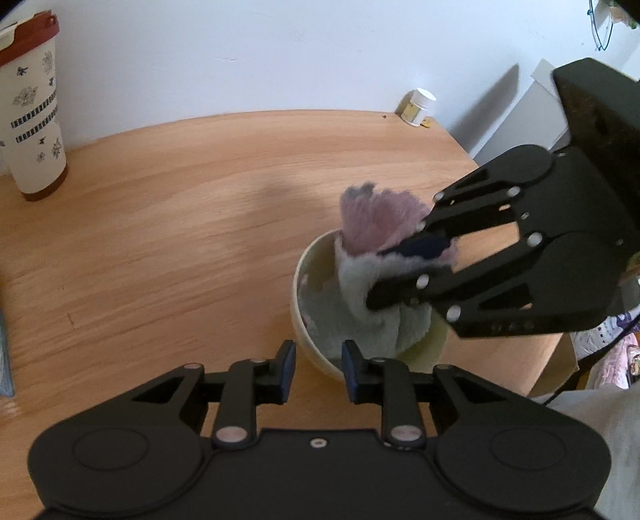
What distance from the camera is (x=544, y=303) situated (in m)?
0.098

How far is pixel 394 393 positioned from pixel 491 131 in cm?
89.0

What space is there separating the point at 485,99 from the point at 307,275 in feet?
2.300

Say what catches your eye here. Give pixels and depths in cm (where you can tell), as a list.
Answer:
- brown lid (32, 35)
- cream bowl (298, 288)
- small white jar (418, 106): 45.9 cm

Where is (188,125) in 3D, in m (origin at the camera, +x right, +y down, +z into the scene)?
(-0.160, -0.181, 0.316)

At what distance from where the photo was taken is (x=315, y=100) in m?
0.399

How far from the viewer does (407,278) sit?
16.2 centimetres

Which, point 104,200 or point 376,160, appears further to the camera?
point 376,160

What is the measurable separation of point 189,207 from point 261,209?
0.231 ft

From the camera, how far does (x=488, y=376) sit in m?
0.274

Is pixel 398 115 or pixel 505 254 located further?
pixel 398 115

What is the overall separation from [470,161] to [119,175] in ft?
1.911

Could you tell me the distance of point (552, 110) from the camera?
1.389ft

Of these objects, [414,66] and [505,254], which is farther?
[414,66]

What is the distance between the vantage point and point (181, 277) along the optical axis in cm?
22.7

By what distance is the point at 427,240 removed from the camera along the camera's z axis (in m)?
0.167

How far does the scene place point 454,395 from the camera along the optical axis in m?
0.074

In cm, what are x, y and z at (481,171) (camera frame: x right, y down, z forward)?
(10.8, -6.7, 17.1)
